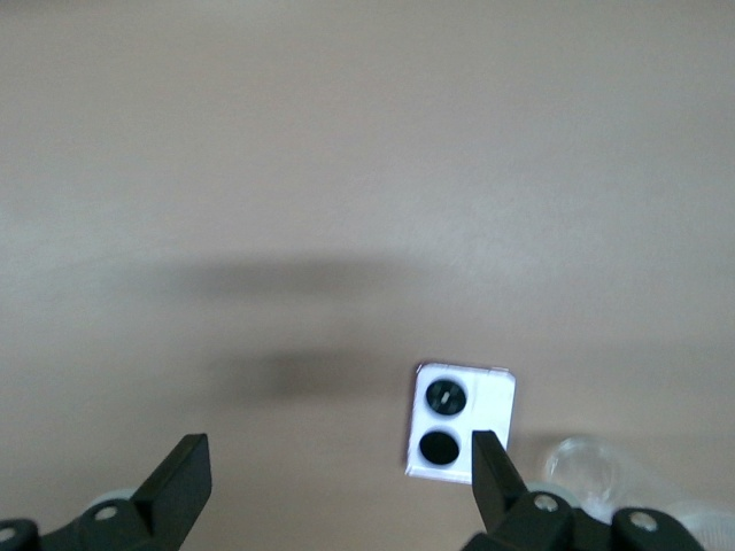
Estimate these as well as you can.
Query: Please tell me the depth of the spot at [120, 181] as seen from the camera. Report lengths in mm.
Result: About 356 mm.
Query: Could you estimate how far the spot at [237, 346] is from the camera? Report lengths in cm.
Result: About 35.7 cm.
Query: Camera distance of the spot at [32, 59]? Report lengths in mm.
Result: About 356 mm.
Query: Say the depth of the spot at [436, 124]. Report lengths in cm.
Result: About 34.4 cm.
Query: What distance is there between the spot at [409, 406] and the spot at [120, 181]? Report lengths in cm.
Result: About 29.5 cm.
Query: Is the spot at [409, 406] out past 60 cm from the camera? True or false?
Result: False.
